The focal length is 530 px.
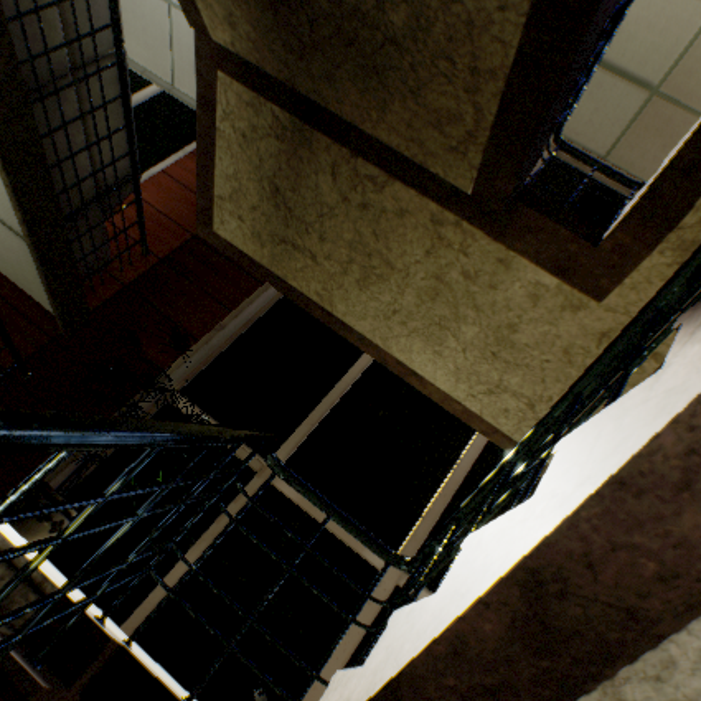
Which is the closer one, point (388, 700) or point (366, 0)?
point (388, 700)

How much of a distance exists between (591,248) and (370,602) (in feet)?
9.95

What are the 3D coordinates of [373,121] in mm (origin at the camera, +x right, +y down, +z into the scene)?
(122, -1473, 3640)

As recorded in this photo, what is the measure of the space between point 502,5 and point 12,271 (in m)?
4.46

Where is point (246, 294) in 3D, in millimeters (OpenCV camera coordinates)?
(-1107, -570, 5487)

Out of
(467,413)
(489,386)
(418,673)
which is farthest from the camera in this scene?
(467,413)

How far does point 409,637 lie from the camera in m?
1.11

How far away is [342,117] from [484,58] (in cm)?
149

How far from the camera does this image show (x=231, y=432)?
1.58 metres

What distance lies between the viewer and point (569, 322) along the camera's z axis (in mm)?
3946

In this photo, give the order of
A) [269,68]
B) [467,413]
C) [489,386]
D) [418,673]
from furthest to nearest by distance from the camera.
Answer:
[467,413] → [489,386] → [269,68] → [418,673]

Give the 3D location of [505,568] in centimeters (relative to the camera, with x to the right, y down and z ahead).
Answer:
(26, 38, 91)

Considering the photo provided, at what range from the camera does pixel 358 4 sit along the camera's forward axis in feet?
9.04

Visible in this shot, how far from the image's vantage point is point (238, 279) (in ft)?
18.3

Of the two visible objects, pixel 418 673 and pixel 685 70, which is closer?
pixel 418 673

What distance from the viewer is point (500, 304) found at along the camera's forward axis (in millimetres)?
4170

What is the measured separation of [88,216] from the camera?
444cm

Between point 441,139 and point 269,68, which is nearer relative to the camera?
point 441,139

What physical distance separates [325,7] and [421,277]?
6.71 ft

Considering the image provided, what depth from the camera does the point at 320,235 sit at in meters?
4.76

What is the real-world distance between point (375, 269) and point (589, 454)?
12.5ft

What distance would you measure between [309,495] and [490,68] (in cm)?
208

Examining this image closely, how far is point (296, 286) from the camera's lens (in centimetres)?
539
